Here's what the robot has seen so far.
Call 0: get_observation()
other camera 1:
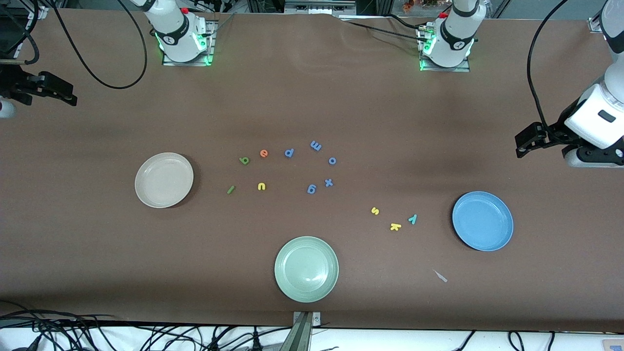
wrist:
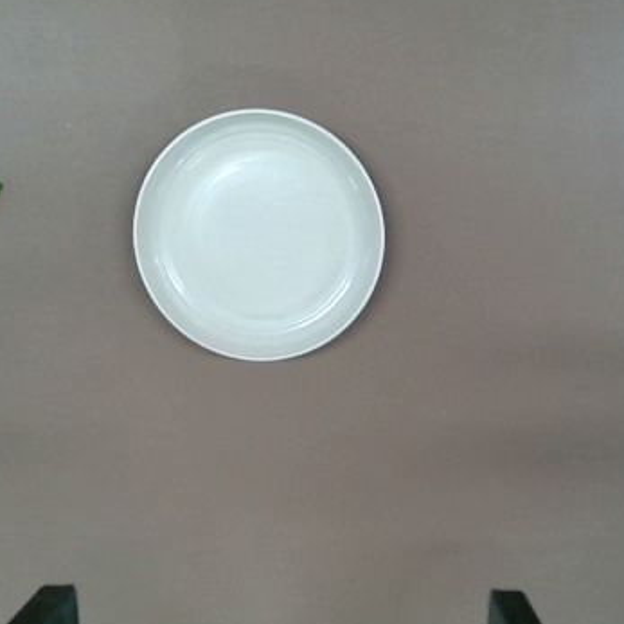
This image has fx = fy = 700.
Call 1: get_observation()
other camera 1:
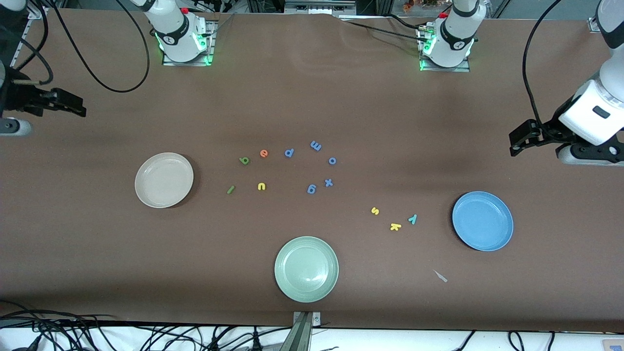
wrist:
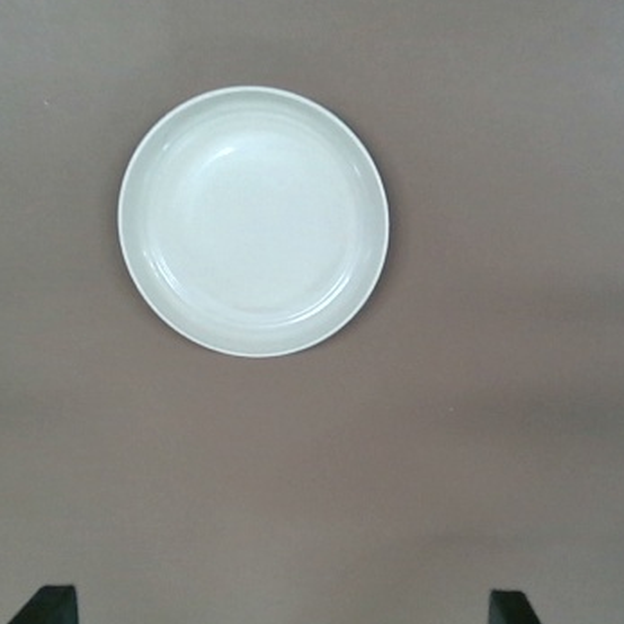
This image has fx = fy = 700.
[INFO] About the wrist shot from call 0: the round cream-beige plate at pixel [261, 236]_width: 201 mm
